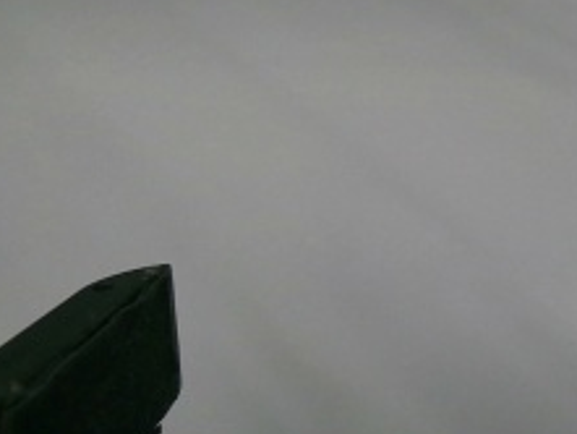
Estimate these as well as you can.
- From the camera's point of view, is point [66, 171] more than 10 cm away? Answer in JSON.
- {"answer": true}
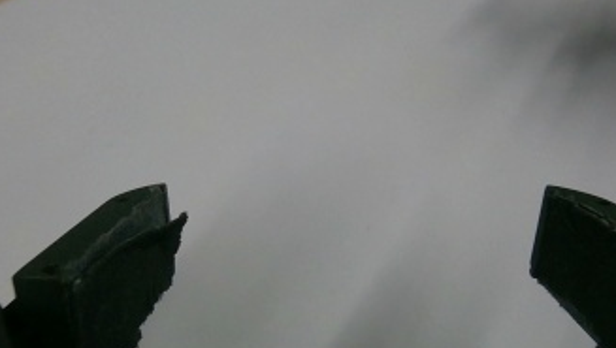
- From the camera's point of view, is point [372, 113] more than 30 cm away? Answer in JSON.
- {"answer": false}
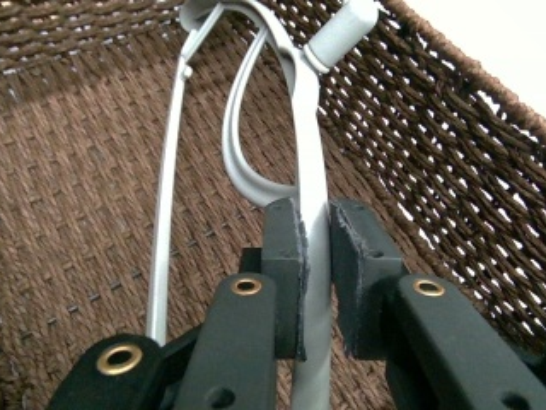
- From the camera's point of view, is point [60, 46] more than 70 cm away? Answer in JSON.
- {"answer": false}
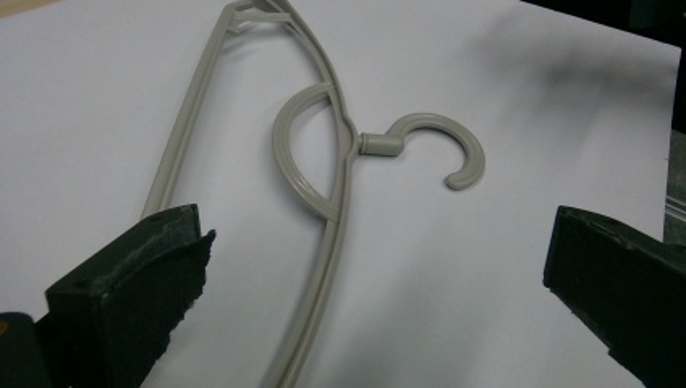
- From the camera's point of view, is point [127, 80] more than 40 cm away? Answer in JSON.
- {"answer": false}
